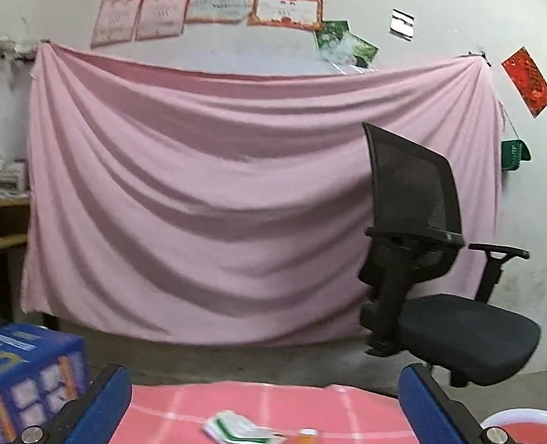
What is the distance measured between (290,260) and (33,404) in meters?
0.92

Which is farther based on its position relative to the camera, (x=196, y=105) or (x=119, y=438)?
(x=196, y=105)

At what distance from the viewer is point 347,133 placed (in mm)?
1086

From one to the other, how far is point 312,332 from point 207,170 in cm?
67.2

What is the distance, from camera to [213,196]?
40.72 inches

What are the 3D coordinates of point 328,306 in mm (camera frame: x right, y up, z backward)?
(192, -290, -1066)

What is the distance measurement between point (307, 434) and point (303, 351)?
0.93 metres

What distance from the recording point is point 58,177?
95.6 cm

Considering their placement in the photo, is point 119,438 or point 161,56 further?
point 161,56

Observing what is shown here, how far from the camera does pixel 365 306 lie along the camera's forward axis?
0.77 metres

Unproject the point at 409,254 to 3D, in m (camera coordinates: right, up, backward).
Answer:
(0.272, -0.056, -0.592)

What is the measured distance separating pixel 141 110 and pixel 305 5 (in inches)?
30.70

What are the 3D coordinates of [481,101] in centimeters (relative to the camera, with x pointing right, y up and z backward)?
(88.4, 56.0, -109.6)

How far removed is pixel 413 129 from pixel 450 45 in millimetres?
545

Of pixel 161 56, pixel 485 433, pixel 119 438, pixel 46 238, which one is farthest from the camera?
pixel 161 56

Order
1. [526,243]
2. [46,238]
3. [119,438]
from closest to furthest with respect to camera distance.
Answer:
[119,438]
[46,238]
[526,243]

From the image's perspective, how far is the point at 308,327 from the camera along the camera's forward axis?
1073mm

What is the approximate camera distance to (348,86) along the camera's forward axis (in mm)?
1078

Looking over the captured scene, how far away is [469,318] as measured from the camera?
0.69 meters

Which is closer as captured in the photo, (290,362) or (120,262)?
(120,262)

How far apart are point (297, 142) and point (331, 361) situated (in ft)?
2.75

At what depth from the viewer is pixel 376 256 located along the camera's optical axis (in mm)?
770

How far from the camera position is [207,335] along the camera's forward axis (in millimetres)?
1031
